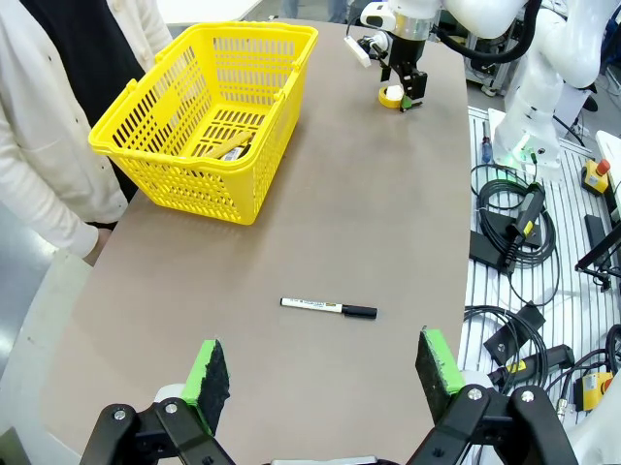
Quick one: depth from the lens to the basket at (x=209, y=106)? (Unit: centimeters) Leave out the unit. 68.5
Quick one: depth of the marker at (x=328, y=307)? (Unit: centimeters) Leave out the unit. 48.8
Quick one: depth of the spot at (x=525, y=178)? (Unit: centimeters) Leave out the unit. 79.8
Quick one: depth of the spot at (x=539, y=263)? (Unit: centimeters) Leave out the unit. 67.6
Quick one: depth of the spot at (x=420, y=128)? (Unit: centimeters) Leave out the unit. 68.1
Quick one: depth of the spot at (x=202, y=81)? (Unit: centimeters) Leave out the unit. 63.7
